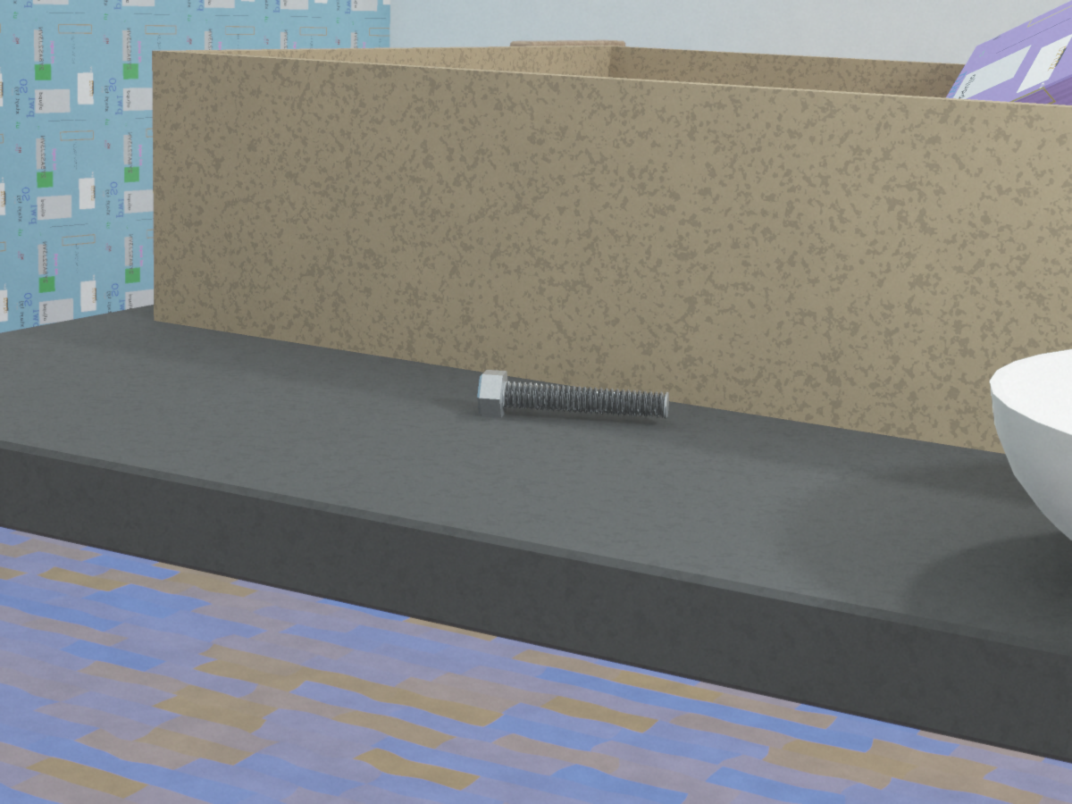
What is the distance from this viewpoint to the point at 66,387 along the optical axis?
0.722m

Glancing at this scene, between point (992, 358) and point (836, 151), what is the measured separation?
0.301 ft

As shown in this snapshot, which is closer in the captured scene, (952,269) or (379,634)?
(952,269)

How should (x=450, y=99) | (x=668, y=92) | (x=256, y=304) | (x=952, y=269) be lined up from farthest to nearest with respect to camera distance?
(x=256, y=304) > (x=450, y=99) > (x=668, y=92) > (x=952, y=269)

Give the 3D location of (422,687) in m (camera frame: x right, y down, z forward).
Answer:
(-0.152, 0.381, 2.565)

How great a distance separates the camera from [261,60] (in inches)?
31.96

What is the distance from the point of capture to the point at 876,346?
687mm

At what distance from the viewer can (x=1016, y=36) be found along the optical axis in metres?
0.884

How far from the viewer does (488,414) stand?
2.283 feet

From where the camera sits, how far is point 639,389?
29.17 inches

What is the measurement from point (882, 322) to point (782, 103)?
8.7 centimetres

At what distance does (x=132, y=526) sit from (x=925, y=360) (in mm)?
279

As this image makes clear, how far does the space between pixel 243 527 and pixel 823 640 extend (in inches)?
7.43

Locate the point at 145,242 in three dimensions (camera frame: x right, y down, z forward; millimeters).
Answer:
(-864, -352, 4248)

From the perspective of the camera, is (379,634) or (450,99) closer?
(450,99)

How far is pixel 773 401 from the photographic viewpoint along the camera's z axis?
2.335ft

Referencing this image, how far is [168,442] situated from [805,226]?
0.783ft

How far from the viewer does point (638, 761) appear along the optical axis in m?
2.343

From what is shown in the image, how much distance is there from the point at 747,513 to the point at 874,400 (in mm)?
130

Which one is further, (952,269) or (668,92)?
(668,92)

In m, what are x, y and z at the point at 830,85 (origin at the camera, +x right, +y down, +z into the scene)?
(0.167, -0.180, 1.092)

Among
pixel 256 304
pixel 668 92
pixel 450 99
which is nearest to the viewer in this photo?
pixel 668 92

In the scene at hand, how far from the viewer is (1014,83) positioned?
84.5cm
